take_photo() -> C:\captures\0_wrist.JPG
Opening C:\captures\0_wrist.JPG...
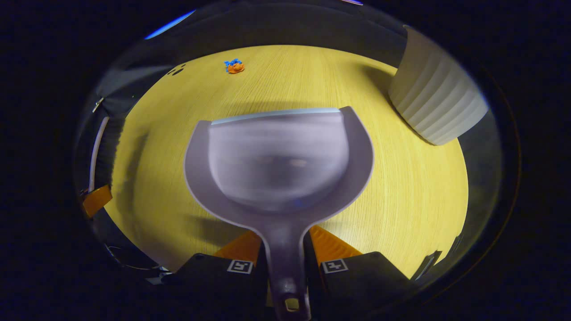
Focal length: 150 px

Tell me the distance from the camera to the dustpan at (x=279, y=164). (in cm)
I'd say 15.8 cm.

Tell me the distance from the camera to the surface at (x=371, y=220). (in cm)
Approximately 13.2 cm.

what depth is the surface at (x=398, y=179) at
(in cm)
14.6 cm, roughly.

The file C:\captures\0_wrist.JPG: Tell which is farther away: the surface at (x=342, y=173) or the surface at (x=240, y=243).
The surface at (x=342, y=173) is deeper.

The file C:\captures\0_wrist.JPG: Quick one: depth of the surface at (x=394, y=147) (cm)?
Depth: 16.3 cm.

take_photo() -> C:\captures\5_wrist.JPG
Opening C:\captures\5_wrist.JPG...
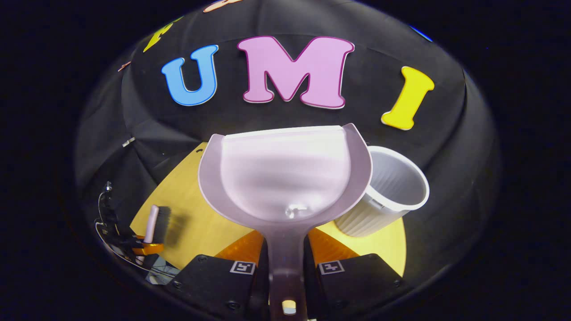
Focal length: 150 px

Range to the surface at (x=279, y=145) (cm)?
The surface at (x=279, y=145) sits about 17.7 cm away.

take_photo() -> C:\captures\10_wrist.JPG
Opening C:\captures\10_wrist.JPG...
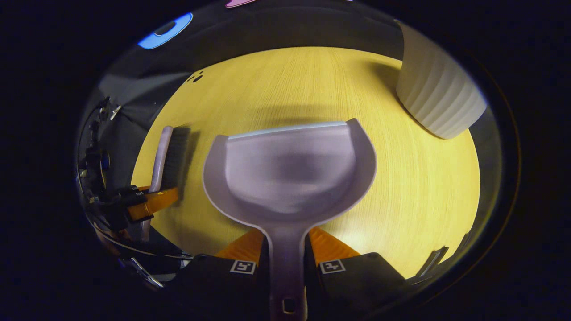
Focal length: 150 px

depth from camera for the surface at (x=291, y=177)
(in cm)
Roughly 16.8 cm from the viewpoint.

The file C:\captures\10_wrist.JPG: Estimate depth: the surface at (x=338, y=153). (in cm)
I'd estimate 16.6 cm.

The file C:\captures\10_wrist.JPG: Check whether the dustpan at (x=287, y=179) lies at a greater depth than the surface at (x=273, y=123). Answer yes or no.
no

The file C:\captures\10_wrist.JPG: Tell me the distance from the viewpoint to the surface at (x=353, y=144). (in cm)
The camera is 16.4 cm from the surface at (x=353, y=144).

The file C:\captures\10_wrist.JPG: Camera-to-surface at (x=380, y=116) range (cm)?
Depth: 17.9 cm.

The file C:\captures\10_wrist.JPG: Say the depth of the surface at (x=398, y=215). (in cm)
12.8 cm, roughly.

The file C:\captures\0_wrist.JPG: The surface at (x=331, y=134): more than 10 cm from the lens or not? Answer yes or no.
yes

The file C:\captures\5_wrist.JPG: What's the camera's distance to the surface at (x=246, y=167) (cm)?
Approximately 17.4 cm.

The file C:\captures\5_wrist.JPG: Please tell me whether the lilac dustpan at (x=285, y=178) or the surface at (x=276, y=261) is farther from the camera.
the lilac dustpan at (x=285, y=178)

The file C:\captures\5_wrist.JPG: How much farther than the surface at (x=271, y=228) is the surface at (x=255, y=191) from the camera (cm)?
4.7 cm, approximately.

